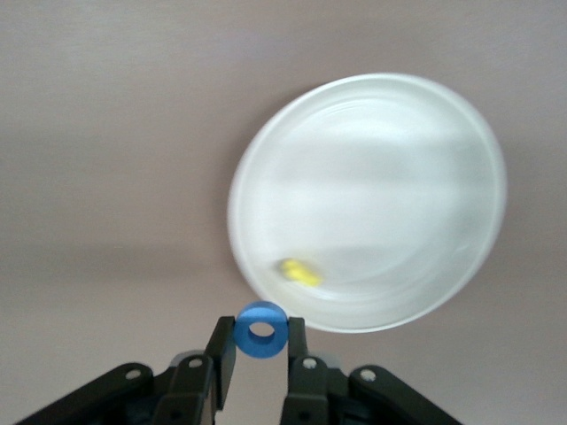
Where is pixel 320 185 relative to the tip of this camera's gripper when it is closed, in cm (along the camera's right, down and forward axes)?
(3.7, -8.1, 9.6)

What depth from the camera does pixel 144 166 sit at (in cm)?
25.4

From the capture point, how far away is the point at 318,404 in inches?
3.58

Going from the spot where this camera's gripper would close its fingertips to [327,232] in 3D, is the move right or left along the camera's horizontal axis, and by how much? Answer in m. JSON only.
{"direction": "right", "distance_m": 0.044}

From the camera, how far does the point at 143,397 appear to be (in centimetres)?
10.5

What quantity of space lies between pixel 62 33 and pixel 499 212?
0.348 meters

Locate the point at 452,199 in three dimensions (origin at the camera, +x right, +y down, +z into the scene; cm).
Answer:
(13.0, -1.1, 26.6)

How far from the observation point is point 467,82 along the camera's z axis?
24.6 centimetres

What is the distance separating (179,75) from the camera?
0.769 ft

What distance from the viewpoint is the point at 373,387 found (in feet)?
0.339

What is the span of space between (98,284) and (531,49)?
37.6cm

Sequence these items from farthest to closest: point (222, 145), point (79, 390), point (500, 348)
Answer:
point (500, 348), point (222, 145), point (79, 390)

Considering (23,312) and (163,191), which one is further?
(23,312)

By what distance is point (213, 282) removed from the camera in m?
0.289

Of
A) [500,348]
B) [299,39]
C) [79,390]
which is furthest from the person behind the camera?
[500,348]

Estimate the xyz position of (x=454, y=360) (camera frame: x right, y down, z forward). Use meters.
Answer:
(0.162, 0.142, 0.328)

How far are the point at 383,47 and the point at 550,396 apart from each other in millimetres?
382

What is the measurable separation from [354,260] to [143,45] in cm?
22.1

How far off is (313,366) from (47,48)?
25.7 centimetres

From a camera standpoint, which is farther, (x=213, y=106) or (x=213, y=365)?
(x=213, y=106)

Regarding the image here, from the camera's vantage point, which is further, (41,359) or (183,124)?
(41,359)

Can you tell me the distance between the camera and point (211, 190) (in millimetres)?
262

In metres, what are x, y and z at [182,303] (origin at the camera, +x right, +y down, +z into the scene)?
(-0.088, 0.077, 0.294)

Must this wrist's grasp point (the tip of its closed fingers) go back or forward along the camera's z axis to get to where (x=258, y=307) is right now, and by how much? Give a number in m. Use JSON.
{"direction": "back", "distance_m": 0.018}

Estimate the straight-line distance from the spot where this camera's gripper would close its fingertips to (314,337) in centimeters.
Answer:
16.2

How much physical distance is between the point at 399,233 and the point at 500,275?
0.107m

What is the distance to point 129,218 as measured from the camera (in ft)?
0.874
